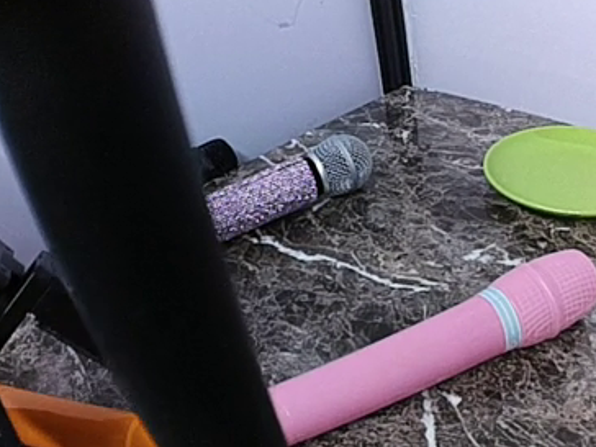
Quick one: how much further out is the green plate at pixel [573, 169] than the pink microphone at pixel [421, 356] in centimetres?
15.8 centimetres

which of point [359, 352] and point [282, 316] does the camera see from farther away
Point [282, 316]

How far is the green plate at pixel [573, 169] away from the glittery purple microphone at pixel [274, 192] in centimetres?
25.0 centimetres

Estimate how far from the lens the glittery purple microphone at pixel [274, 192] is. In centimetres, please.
44.1 centimetres

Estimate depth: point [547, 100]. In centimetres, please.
56.5 centimetres

